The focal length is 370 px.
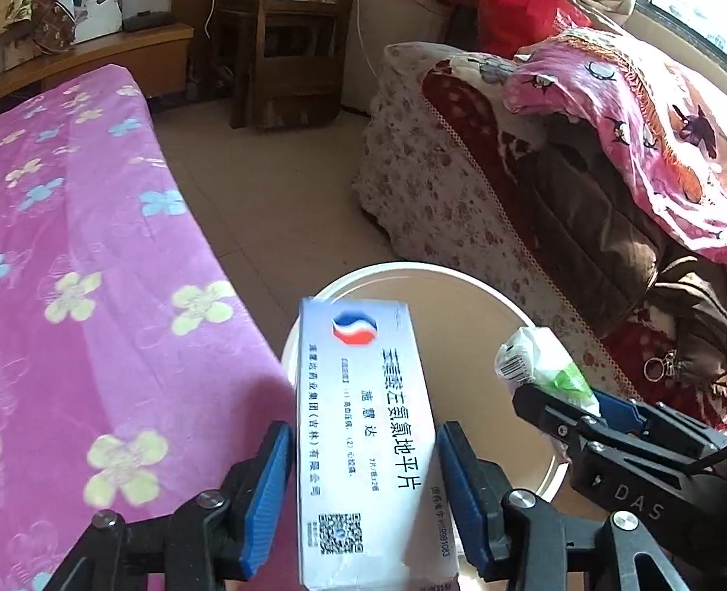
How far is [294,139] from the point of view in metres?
1.22

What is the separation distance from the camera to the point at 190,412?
0.14m

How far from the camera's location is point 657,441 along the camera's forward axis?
5.39 inches

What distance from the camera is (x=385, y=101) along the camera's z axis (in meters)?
0.73

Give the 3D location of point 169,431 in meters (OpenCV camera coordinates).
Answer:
(-0.083, 0.055, 0.131)

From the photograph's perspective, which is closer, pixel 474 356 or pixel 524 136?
pixel 474 356

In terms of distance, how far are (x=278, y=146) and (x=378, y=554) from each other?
1267 millimetres

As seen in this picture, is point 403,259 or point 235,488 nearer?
point 235,488

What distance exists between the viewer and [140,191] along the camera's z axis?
0.23 metres

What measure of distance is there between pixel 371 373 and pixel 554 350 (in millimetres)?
110

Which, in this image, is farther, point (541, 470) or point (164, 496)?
point (541, 470)

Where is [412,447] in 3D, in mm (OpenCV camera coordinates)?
(15, 45, 102)

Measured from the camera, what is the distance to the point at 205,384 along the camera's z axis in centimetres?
14.9

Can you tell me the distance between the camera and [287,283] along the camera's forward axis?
77.8 centimetres

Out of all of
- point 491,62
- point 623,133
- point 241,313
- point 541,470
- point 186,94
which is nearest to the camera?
point 241,313

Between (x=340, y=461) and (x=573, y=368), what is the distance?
0.13 metres

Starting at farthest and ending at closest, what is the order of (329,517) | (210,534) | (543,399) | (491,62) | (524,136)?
(491,62), (524,136), (543,399), (329,517), (210,534)

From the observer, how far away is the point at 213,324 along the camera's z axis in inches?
6.73

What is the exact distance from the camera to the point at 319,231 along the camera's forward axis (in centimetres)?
91.0

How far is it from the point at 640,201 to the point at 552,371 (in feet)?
1.47

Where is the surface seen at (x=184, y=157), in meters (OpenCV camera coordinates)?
(-0.573, -0.462, 1.022)

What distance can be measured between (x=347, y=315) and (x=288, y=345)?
0.15 metres

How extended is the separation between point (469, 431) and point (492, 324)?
0.16 metres
